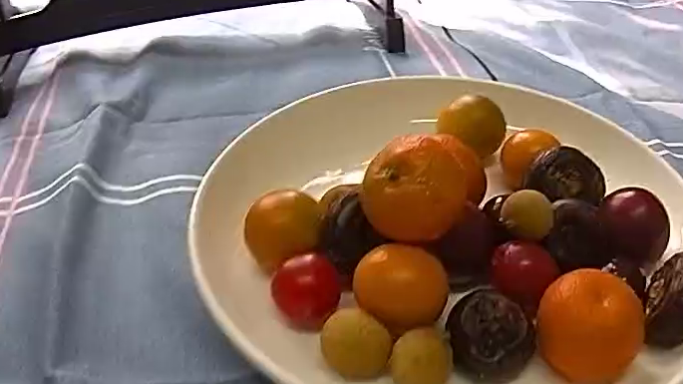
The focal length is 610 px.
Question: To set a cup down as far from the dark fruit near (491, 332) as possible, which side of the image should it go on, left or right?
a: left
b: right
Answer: a: left

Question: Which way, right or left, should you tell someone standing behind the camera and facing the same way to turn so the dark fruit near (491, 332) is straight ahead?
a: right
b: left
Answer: a: right

